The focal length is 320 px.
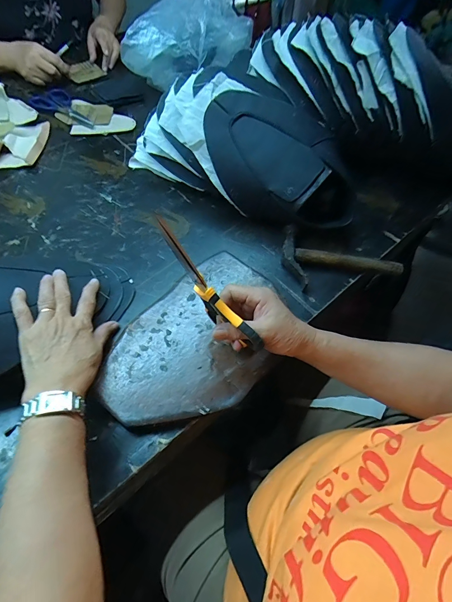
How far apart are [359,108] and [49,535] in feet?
2.227

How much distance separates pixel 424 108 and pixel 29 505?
69.2cm

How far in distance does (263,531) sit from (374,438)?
0.158 m

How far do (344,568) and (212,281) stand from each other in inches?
13.73

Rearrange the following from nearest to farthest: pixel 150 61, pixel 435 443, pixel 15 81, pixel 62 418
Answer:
pixel 435 443, pixel 62 418, pixel 150 61, pixel 15 81

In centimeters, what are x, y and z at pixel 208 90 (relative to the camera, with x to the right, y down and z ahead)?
(-2.7, -32.4, 49.3)

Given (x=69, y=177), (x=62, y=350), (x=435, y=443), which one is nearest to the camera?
(x=435, y=443)

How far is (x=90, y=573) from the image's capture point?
241 millimetres

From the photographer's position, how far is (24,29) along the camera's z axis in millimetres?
816

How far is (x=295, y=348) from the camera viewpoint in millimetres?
366

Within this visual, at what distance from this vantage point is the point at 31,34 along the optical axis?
2.709 ft

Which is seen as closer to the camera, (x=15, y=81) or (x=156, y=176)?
(x=156, y=176)

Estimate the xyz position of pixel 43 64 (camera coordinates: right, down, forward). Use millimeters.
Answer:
(-406, -529, 716)

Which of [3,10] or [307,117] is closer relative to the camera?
[307,117]

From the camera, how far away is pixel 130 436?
0.370 meters

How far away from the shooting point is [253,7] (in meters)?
2.153

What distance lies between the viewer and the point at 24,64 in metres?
0.720

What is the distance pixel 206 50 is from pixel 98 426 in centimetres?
81.3

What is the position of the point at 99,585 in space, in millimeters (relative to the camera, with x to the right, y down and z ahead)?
(-96, 217, 243)

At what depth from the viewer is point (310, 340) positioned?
36.7 centimetres

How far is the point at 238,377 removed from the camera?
1.278 feet

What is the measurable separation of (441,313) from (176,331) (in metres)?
1.283

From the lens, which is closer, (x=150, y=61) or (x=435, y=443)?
(x=435, y=443)
